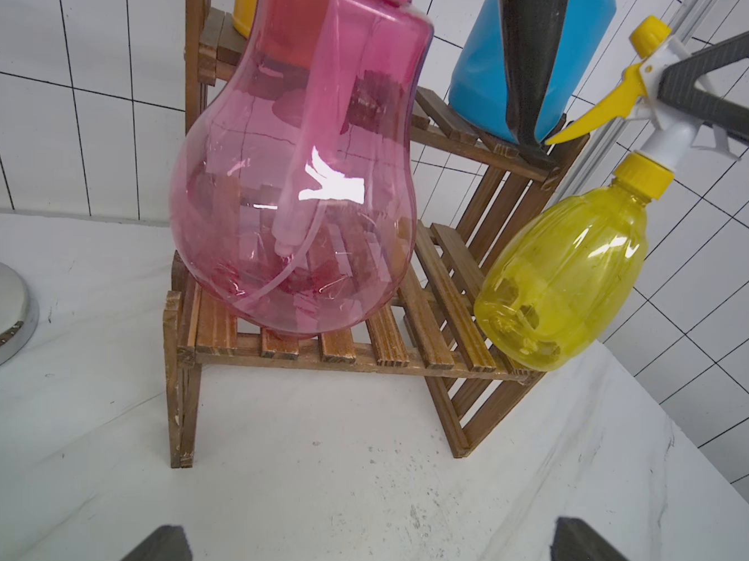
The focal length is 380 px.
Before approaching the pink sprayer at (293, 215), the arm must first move 3.0 cm to the left and 4.9 cm up.
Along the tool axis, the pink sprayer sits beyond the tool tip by 12.9 cm.
